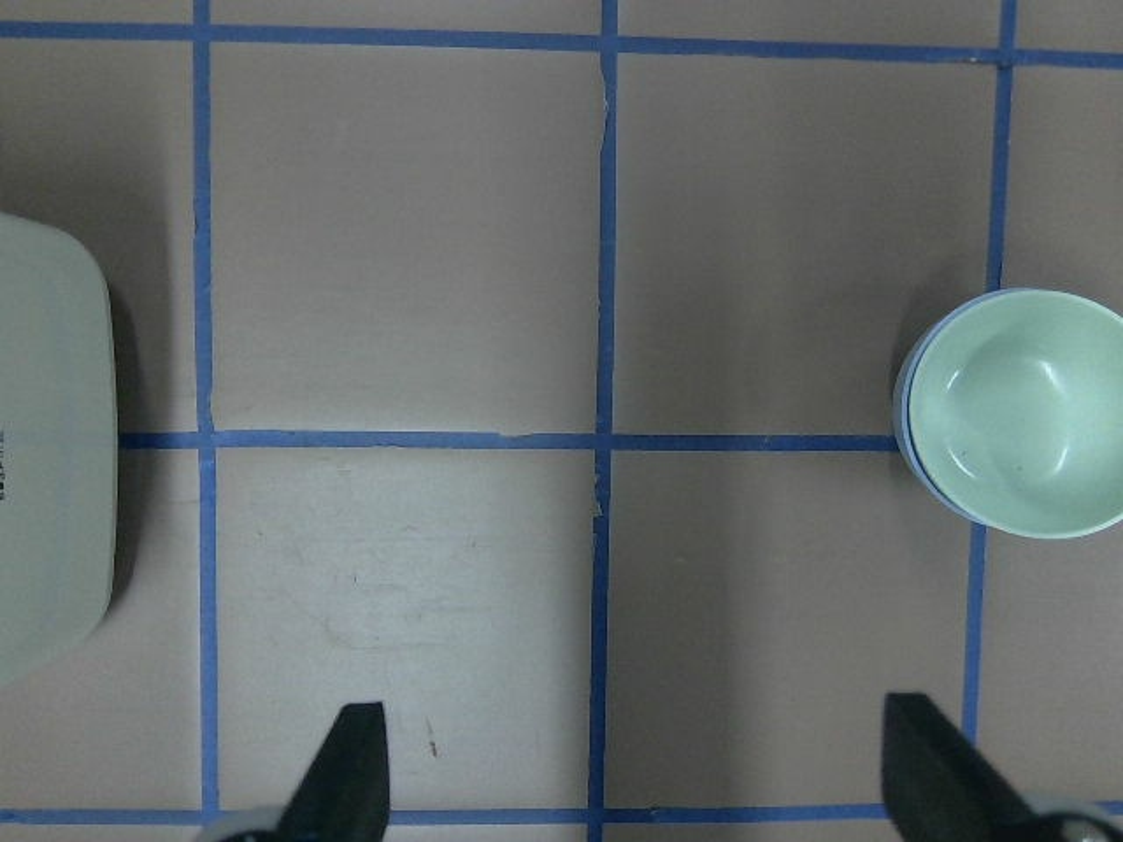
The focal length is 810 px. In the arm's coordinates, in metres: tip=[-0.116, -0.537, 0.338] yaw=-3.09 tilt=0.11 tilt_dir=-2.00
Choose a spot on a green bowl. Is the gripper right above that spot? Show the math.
Green bowl: pixel (1015, 395)
Where the gripper would land: (564, 506)
Offset right in the picture ≈ 0.278 m
Offset up in the picture ≈ 0.062 m
Picture right, in the arm's axes = (cos(yaw), sin(yaw)) = (cos(-3.09), sin(-3.09)) = (-0.999, -0.052)
Picture up, in the arm's axes = (-sin(yaw), cos(yaw)) = (0.052, -0.999)
Move = offset right × picture right + offset up × picture up = 0.278 × (-0.999, -0.052) + 0.062 × (0.052, -0.999) = (-0.274, -0.076) m
Goal = tip + move = (-0.116, -0.537) + (-0.274, -0.076) = (-0.390, -0.613) m
Length of the move = √((-0.274)² + (-0.076)²) = 0.284 m
Lined up (within 0.02 m)? 0.284 ≥ 0.02, so no
